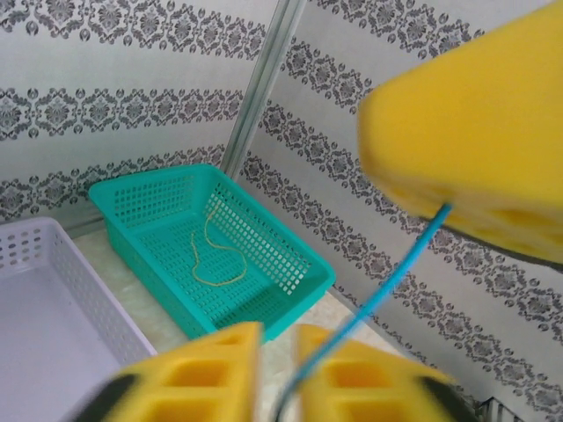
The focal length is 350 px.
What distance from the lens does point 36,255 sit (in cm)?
48.8

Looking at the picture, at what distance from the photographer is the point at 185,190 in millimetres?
682

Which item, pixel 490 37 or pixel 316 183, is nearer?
pixel 490 37

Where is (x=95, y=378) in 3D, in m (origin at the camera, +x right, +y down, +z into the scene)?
(-0.219, 0.200, 0.416)

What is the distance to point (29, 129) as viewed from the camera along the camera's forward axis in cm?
45.0

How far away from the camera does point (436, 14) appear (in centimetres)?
53.4

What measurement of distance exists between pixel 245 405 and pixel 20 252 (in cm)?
52.9

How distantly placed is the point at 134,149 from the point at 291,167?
0.33m

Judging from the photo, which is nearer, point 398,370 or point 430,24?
point 398,370

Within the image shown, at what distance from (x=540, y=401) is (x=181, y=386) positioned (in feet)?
2.56

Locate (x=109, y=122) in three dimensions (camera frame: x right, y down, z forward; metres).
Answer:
(-0.260, -0.143, 0.537)

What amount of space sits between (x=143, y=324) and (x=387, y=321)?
19.47 inches

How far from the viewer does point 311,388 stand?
63mm

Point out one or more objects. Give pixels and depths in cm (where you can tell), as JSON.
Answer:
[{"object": "teal basket", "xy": [291, 264], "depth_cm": 62.6}, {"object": "yellowish cable", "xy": [211, 284]}, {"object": "blue cable", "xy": [401, 273]}]

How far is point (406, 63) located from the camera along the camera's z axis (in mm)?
578

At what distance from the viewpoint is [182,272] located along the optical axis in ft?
1.94

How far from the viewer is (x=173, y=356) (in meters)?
0.07

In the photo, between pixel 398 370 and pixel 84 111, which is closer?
pixel 398 370
